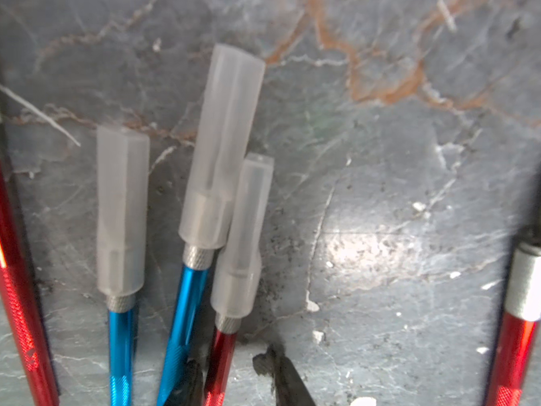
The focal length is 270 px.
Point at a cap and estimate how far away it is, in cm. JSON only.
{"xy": [231, 129], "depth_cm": 6.2}
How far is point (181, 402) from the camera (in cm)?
7.4
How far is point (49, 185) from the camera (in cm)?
7.4
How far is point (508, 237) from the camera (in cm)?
7.3
